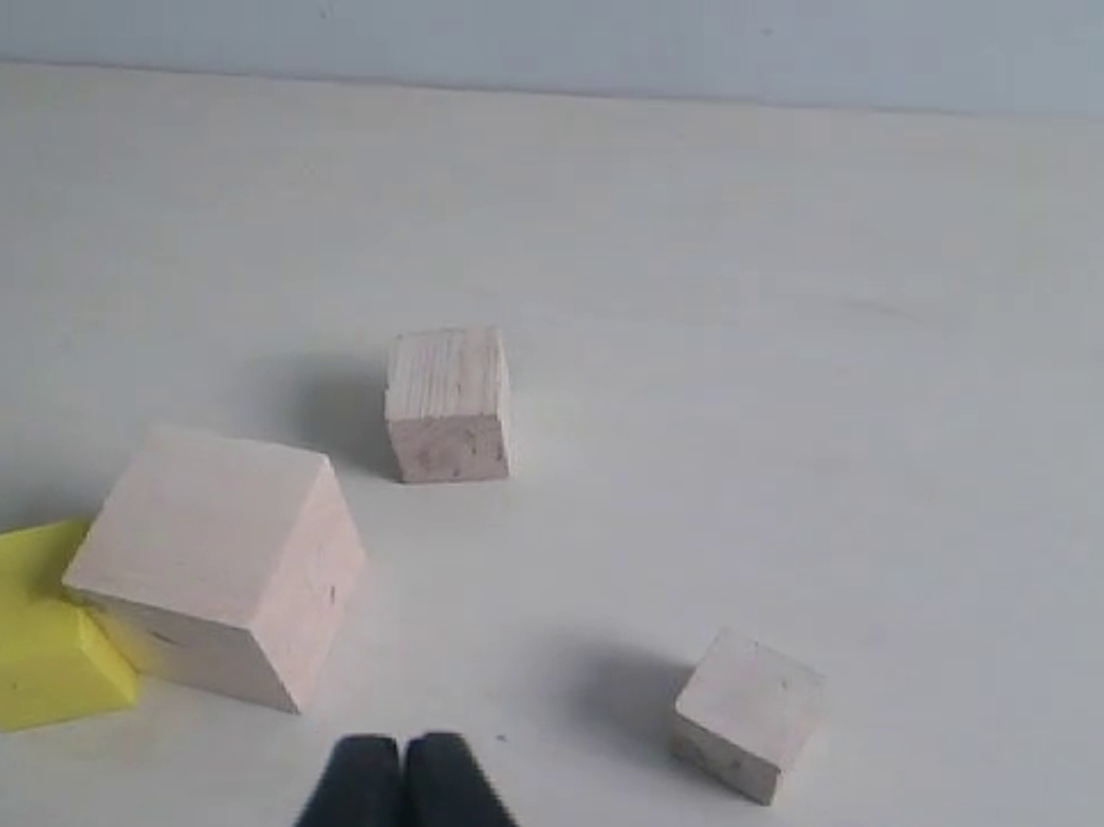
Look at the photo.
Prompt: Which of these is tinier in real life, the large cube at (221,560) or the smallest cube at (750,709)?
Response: the smallest cube

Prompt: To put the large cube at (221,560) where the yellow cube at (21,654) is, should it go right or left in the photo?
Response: left

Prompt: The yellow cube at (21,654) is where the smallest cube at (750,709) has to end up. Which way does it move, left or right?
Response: left

